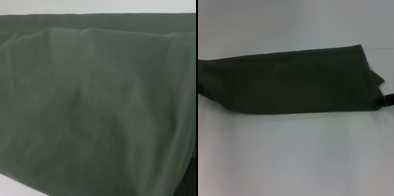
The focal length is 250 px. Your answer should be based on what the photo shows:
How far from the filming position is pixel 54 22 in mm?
382

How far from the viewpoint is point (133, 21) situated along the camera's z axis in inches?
13.45

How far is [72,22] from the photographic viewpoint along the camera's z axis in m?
0.372

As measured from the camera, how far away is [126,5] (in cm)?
36.5

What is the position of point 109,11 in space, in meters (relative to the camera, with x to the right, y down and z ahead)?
(0.017, -0.125, 0.369)

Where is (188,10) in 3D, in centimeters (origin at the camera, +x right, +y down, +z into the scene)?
(11.4, -10.9, 32.5)

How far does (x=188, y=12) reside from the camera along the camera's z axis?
0.324 metres

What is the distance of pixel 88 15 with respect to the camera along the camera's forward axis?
1.228ft

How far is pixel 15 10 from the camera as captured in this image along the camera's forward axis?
43.9 cm

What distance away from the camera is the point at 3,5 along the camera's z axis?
46.0 centimetres

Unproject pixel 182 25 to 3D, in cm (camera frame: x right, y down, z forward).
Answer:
(10.2, -8.8, 31.3)

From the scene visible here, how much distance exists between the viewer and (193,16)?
1.037ft
